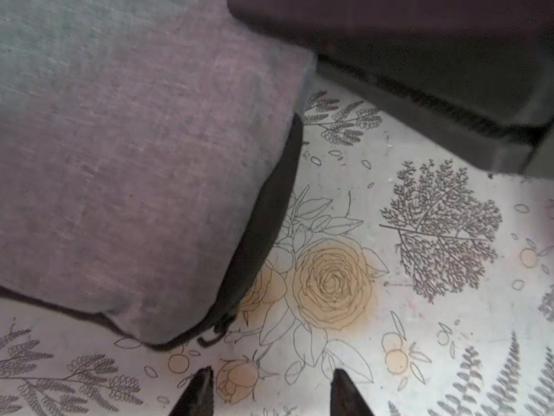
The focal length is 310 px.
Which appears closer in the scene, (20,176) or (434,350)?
(20,176)

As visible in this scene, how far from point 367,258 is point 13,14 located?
15.3cm

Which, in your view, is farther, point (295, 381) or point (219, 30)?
point (295, 381)

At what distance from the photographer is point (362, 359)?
0.137 m

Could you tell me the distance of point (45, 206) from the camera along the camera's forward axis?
83mm

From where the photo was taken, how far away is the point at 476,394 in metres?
0.139

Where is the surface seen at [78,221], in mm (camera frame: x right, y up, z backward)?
(-52, -3, -80)

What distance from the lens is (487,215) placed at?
5.80 inches

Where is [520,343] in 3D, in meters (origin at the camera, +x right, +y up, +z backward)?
(0.112, -0.058, -0.142)

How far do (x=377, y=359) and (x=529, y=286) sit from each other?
80 millimetres

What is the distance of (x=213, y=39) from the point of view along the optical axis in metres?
0.086

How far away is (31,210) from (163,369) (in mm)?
81

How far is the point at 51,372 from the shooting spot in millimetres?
127

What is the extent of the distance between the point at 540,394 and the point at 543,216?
76 millimetres

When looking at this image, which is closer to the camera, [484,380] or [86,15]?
[86,15]

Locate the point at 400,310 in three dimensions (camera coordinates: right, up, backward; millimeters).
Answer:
(56, -43, -140)

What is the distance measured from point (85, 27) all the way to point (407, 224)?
0.143 m

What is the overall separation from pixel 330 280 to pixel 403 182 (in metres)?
0.055

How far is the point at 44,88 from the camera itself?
0.094m

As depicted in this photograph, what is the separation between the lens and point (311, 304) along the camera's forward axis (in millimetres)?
137

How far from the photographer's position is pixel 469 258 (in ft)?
0.475
